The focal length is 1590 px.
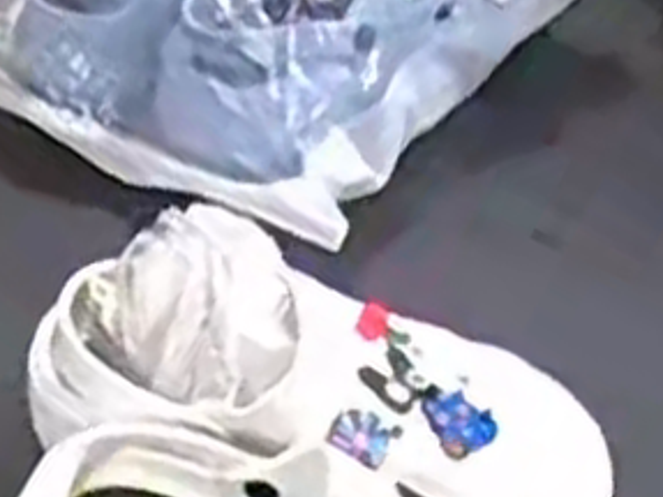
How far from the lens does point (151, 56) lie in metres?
0.828

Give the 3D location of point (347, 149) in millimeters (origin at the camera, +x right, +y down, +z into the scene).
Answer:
(8, -52, 838)

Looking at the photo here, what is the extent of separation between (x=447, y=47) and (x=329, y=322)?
0.815ft

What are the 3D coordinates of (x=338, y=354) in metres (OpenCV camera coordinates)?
(0.003, 0.045, 0.670)

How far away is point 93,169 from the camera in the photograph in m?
0.846

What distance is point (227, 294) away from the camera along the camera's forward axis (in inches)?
26.00

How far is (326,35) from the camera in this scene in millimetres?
827

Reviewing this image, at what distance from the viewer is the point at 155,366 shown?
0.661 meters

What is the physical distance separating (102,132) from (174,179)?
0.055 m

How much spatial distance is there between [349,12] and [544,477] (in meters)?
0.296

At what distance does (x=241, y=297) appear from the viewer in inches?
26.18

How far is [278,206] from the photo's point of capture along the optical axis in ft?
2.570

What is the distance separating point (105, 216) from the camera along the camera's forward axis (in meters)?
0.837

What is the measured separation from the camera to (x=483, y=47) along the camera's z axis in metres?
0.891

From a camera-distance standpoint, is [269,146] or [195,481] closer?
[195,481]

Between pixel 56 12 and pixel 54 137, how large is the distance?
0.217 ft

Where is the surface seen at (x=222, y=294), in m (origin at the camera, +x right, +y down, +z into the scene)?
(-0.045, 0.019, 0.660)

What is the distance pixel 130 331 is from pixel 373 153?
22.6cm

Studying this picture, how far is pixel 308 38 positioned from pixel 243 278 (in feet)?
0.625
